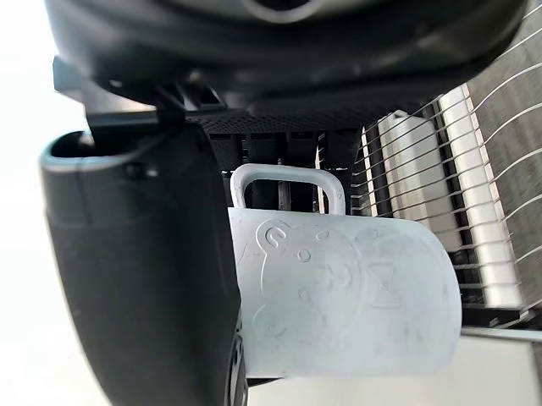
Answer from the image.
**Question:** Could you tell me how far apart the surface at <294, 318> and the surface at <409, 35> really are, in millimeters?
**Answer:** about 82 mm

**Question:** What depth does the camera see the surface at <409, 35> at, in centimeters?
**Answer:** about 4.2 cm

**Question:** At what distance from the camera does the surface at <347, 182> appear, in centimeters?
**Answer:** about 13.7 cm

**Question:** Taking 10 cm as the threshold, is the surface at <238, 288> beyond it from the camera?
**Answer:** nope

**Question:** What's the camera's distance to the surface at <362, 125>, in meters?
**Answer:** about 0.087 m

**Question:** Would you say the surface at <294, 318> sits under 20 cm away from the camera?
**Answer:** yep

